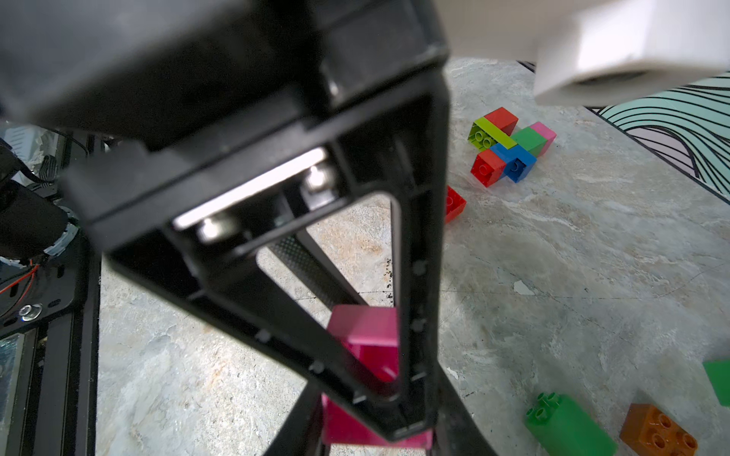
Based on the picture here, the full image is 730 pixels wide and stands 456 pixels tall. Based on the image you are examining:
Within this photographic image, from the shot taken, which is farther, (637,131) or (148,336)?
(637,131)

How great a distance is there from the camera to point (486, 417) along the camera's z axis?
0.22 m

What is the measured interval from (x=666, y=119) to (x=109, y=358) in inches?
29.43

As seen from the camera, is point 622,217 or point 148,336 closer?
point 148,336

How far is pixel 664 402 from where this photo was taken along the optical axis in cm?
23.0

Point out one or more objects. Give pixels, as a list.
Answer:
- loose red brick (453, 202)

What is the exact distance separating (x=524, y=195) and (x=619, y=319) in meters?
0.16

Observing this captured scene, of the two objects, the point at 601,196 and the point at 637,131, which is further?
the point at 637,131

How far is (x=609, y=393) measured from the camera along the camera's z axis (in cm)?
23.2

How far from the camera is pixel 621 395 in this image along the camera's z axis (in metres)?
0.23

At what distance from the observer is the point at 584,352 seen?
250 mm

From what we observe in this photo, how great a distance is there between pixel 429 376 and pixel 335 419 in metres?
0.03

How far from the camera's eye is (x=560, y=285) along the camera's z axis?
0.930 ft

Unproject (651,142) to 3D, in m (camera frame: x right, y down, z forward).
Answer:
(0.443, -0.122, 0.405)

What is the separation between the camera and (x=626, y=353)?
25.0 centimetres

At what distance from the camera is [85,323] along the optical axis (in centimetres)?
25.1

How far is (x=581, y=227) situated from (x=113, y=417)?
51.5 cm

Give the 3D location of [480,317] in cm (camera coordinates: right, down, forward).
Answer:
(11.2, 8.8, 26.3)
